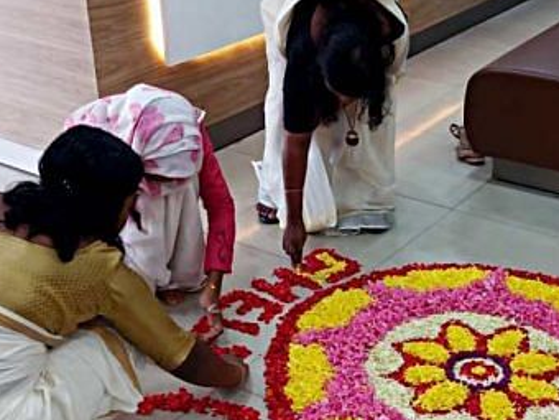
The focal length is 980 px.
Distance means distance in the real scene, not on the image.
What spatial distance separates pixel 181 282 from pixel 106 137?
38.2 inches

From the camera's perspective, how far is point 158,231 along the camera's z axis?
8.63 feet

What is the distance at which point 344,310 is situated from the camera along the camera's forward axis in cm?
266

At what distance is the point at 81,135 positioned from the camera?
1.88 m

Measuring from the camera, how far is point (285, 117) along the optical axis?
274 centimetres

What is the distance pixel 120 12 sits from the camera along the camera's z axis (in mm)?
3290

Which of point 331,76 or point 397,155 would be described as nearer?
point 331,76

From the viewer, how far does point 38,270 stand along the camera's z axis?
1.79 m

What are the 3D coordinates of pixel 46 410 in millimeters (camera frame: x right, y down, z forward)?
(-436, 378, 1860)

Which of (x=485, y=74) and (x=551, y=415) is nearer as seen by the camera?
(x=551, y=415)

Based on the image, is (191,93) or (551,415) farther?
(191,93)

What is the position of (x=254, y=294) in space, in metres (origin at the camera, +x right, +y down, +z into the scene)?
(-0.07, 0.24, 2.78)

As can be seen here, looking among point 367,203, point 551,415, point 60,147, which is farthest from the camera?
point 367,203

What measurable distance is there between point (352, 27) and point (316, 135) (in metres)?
0.53

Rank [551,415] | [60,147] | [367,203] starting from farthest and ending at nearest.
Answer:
1. [367,203]
2. [551,415]
3. [60,147]

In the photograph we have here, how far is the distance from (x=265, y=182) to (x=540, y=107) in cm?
94

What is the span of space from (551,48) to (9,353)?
2303mm

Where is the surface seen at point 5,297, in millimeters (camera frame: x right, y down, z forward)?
(-482, 155, 1764)

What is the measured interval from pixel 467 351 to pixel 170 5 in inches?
64.7

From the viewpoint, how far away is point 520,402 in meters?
2.25

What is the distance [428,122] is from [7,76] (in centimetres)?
163

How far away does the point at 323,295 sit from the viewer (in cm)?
275

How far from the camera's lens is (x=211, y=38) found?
358cm
